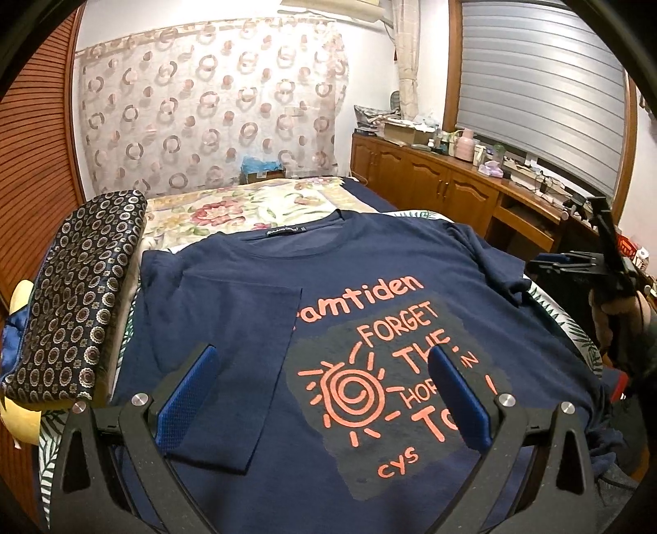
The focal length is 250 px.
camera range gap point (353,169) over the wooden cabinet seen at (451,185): 88.6 cm.
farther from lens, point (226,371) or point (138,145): Point (138,145).
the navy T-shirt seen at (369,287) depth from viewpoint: 27.1 cm.
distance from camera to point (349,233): 36.2 cm.
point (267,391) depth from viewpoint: 16.8 cm.
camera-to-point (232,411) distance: 15.0 cm.
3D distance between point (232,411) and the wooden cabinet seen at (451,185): 154.3 cm.
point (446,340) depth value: 21.6 cm.
